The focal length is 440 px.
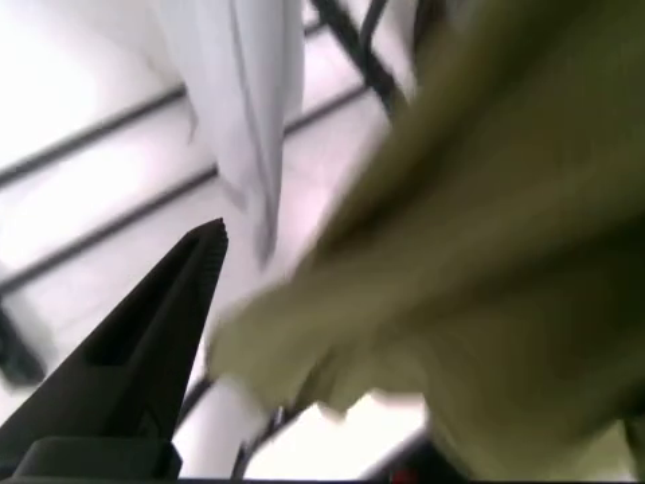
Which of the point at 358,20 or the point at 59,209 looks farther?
the point at 358,20

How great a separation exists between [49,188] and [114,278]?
17.0 cm

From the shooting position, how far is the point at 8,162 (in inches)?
27.13

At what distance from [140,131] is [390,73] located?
441 millimetres

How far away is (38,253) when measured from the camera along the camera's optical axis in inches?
26.48

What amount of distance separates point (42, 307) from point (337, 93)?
0.579 m

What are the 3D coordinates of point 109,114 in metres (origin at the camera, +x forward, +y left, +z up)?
(0.726, 0.339, 0.203)

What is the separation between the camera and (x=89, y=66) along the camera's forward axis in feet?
2.415

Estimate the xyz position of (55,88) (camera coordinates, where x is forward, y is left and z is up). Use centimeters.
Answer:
(72.1, 41.9, 24.3)

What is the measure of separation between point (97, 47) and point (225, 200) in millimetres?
329

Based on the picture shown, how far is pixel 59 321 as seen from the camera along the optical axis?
66.1 centimetres

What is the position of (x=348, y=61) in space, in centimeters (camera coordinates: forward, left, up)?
(80.4, -5.0, 33.3)

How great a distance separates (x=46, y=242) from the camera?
677 millimetres

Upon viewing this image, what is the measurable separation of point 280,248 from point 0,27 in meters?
0.559

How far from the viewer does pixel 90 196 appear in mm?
698

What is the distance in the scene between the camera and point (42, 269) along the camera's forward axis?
667mm

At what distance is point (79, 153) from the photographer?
2.319 feet

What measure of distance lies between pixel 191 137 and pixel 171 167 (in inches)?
2.36

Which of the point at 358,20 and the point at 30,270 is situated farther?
the point at 358,20

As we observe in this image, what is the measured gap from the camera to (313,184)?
0.757 metres
